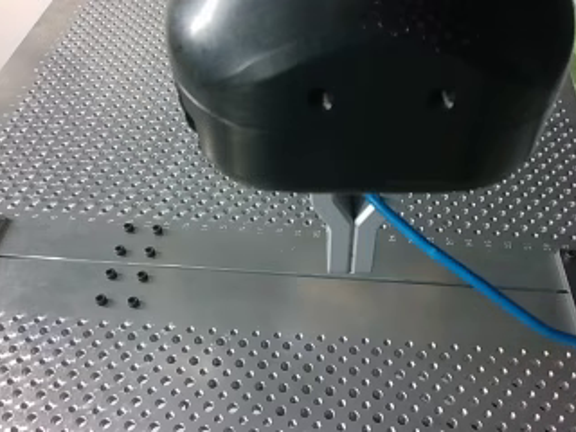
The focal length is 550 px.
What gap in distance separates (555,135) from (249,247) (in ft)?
1.36

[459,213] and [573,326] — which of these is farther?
[459,213]

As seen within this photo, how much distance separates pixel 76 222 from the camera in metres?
0.59

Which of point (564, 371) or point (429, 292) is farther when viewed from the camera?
point (429, 292)

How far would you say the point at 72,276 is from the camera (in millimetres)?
542

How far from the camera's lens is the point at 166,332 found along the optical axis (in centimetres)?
49.9

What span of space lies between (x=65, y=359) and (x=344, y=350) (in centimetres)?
24.4

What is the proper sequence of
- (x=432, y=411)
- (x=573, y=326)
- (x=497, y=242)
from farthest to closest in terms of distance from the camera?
(x=497, y=242)
(x=573, y=326)
(x=432, y=411)

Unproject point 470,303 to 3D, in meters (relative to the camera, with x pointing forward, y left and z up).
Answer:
(0.516, -0.175, -0.084)

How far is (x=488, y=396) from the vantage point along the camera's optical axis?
453 mm

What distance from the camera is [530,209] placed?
1.954ft

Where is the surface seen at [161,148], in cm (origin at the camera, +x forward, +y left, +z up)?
(67.0, 15.3, 8.1)

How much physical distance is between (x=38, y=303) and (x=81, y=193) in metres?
0.14

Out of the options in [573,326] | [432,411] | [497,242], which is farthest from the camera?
[497,242]

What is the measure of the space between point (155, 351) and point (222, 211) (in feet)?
0.57

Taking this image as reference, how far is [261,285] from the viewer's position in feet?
1.75

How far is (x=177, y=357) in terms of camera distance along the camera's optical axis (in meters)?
0.48

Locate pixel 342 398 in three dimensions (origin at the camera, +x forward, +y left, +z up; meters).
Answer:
(0.455, -0.046, -0.154)

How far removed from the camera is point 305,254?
0.56 m

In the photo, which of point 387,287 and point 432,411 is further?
point 387,287

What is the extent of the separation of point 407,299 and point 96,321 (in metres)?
0.29

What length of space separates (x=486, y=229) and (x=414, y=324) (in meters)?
0.15

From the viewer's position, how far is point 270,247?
564 millimetres
